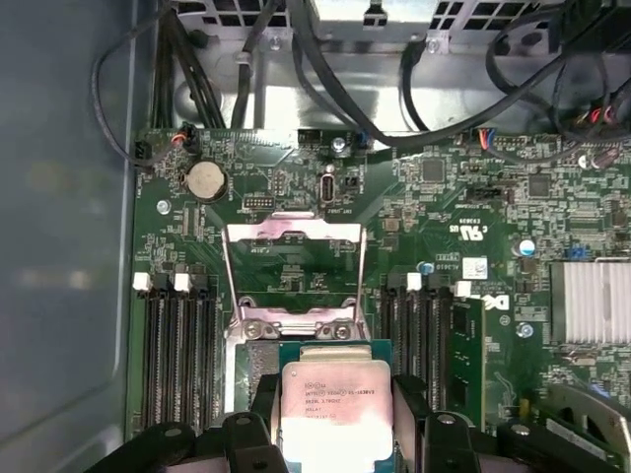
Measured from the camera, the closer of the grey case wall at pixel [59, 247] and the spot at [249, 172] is the grey case wall at pixel [59, 247].
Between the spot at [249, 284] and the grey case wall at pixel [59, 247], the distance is 9 cm.
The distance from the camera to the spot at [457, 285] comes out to 19 cm.
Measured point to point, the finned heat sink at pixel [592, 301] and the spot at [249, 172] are 19 cm apart.
